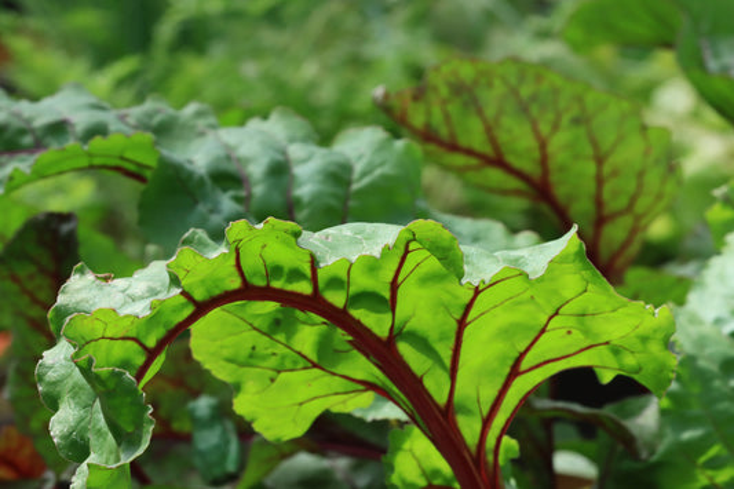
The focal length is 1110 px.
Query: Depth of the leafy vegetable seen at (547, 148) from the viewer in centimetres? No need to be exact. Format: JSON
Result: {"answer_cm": 50}
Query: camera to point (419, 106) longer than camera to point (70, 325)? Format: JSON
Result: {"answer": true}
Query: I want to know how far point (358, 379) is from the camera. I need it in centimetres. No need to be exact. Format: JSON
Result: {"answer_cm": 38}
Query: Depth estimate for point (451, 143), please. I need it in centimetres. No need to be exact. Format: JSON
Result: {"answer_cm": 51}
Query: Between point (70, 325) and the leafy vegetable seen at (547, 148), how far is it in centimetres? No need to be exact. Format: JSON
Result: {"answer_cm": 25}
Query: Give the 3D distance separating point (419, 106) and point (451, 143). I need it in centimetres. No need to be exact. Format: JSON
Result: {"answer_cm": 2}
